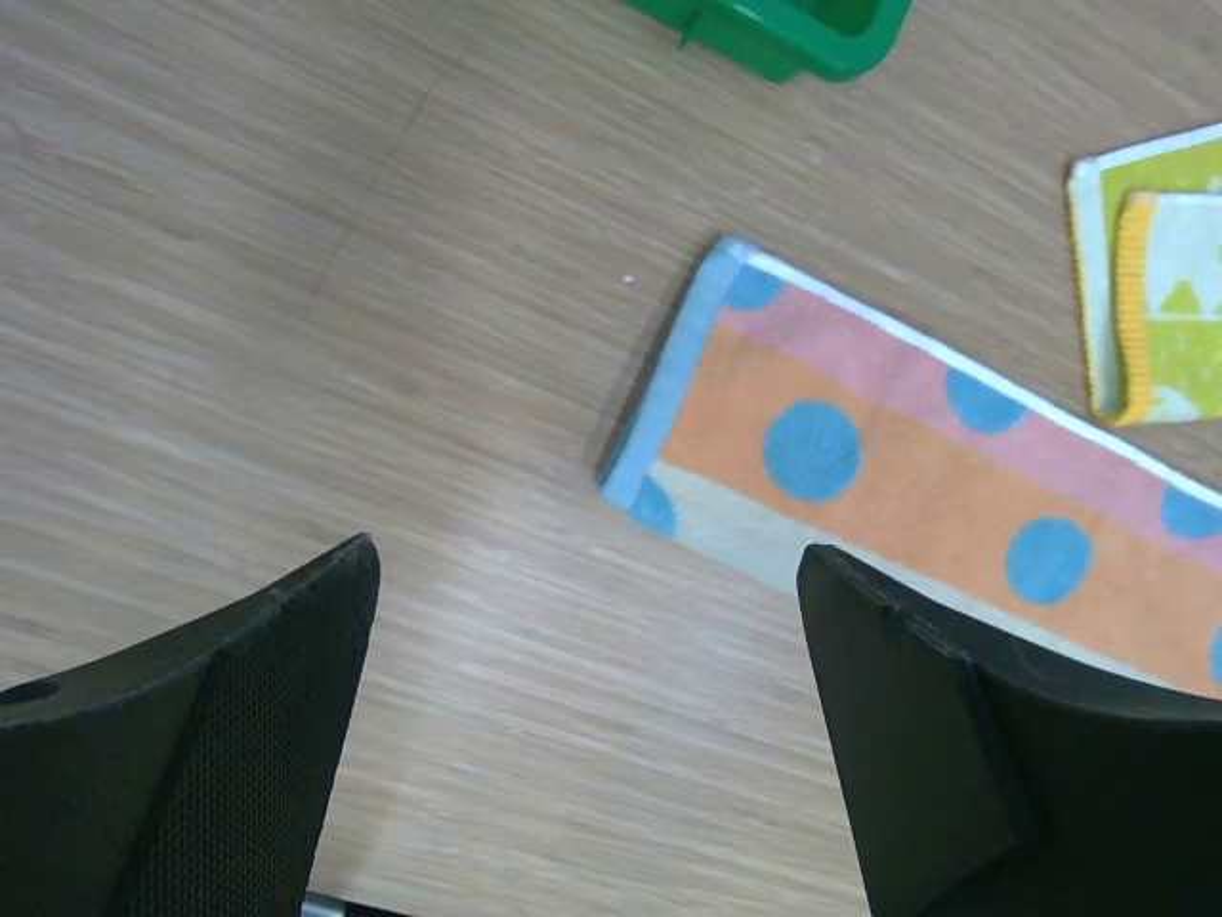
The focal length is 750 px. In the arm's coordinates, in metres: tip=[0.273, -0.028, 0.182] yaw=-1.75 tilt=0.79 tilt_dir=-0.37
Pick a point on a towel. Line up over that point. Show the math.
Towel: at (799, 421)
Spot straight below the gripper: (523, 464)
Offset right in the image ≈ 0.121 m
Offset up in the image ≈ 0.017 m
Image right, in the arm's axes = (cos(yaw), sin(yaw)) = (cos(-1.75), sin(-1.75)) = (-0.178, -0.984)
Image up, in the arm's axes = (-sin(yaw), cos(yaw)) = (0.984, -0.178)
Move = offset right × image right + offset up × image up = 0.121 × (-0.178, -0.984) + 0.017 × (0.984, -0.178) = (-0.005, -0.122) m
New position = tip + move = (0.273, -0.028) + (-0.005, -0.122) = (0.268, -0.150) m
Length of the move = √((-0.005)² + (-0.122)²) = 0.122 m
Already lined up (within 0.02 m)? 0.122 ≥ 0.02, so no
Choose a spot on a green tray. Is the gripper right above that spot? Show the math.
Green tray: at (833, 39)
Spot straight below the gripper: (523, 464)
Offset right in the image ≈ 0.100 m
Offset up in the image ≈ 0.150 m
Image right, in the arm's axes = (cos(yaw), sin(yaw)) = (cos(-1.75), sin(-1.75)) = (-0.178, -0.984)
Image up, in the arm's axes = (-sin(yaw), cos(yaw)) = (0.984, -0.178)
Move = offset right × image right + offset up × image up = 0.100 × (-0.178, -0.984) + 0.150 × (0.984, -0.178) = (0.130, -0.125) m
New position = tip + move = (0.273, -0.028) + (0.130, -0.125) = (0.403, -0.153) m
Length of the move = √(0.130² + (-0.125)²) = 0.180 m
Lined up (within 0.02 m)? 0.180 ≥ 0.02, so no
